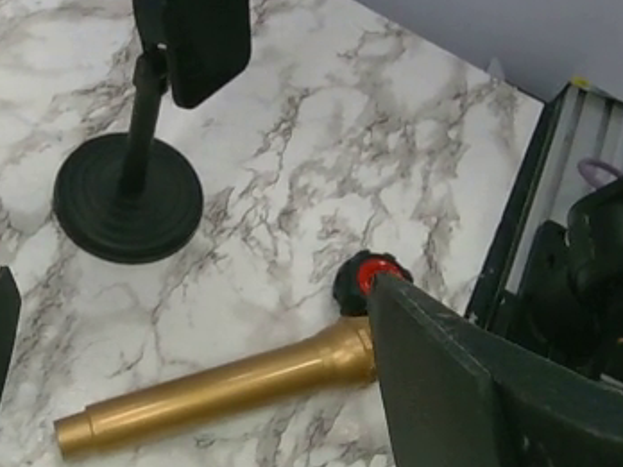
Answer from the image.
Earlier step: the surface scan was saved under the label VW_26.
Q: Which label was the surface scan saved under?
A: VW_26
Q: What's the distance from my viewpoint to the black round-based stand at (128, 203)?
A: 0.503 meters
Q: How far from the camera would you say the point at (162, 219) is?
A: 0.509 meters
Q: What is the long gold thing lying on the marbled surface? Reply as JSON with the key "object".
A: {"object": "gold-coloured tube"}
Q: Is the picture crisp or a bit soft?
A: A bit soft
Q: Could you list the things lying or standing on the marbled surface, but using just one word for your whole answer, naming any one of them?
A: Stand
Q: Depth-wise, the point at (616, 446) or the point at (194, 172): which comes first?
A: the point at (616, 446)
